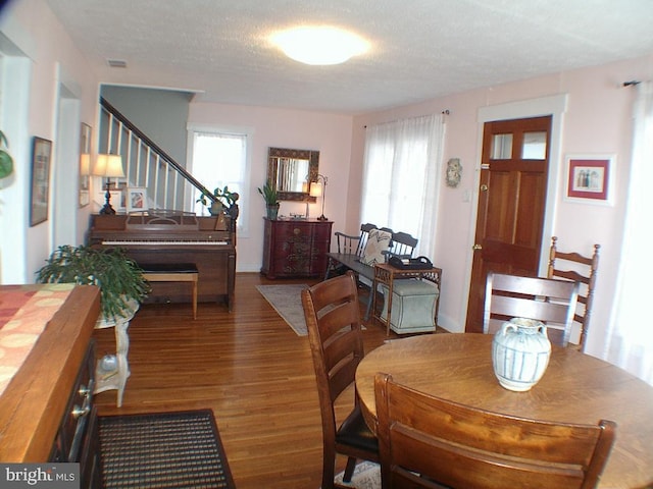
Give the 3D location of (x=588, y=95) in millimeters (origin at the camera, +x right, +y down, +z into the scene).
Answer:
(1826, -1043, 3562)

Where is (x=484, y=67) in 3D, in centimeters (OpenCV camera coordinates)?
(115, -130, 374)

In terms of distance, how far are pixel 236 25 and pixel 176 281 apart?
107 inches

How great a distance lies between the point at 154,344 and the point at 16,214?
1.78m

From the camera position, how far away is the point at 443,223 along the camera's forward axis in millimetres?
5062

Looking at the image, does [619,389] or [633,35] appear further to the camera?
[633,35]

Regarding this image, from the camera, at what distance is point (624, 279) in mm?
3174

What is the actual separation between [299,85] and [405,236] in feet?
6.13

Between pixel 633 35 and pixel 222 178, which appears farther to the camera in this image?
pixel 222 178

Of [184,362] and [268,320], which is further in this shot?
[268,320]

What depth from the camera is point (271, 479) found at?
7.74 ft

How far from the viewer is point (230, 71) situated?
4.41 metres

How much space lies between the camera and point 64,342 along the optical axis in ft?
4.02

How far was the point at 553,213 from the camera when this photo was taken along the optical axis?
3.81 meters

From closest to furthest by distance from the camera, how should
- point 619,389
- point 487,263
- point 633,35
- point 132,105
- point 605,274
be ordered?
point 619,389, point 633,35, point 605,274, point 487,263, point 132,105

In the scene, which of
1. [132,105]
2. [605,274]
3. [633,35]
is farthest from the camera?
[132,105]

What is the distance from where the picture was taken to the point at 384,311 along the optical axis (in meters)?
4.88

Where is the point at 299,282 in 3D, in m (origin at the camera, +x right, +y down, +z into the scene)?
(-0.35, 0.50, 6.62)

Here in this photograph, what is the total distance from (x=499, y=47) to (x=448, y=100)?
185 cm

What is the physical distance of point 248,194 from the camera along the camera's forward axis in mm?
6902

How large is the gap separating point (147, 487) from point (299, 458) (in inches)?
28.2

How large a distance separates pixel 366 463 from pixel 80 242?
120 inches

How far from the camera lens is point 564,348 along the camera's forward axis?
2.10 m
